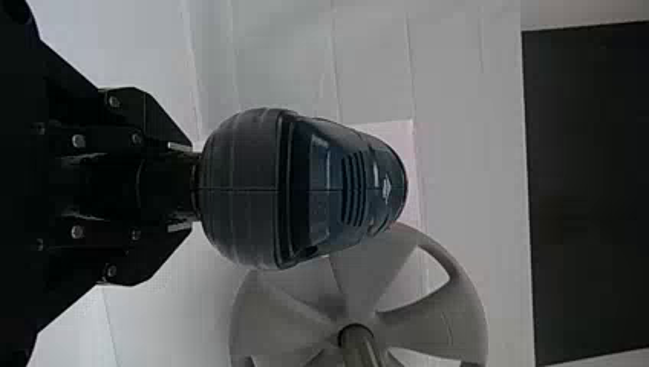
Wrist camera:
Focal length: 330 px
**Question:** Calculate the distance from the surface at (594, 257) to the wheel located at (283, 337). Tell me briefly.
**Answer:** Roughly 130.3 cm.

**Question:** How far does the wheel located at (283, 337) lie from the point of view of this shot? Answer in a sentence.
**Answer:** The wheel located at (283, 337) sits about 36.5 cm away.

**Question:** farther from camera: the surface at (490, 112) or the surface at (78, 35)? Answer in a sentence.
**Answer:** It's the surface at (490, 112).

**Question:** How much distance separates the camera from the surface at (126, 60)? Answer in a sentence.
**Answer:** I'd estimate 87.7 cm.

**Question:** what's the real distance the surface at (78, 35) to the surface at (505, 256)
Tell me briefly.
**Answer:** ~140.2 cm

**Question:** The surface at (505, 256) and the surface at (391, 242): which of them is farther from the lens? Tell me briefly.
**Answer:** The surface at (505, 256), by depth.

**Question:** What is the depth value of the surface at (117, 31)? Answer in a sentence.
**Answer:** I'd estimate 86.8 cm.

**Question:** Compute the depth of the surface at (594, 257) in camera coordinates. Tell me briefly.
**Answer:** 117.5 cm or so.

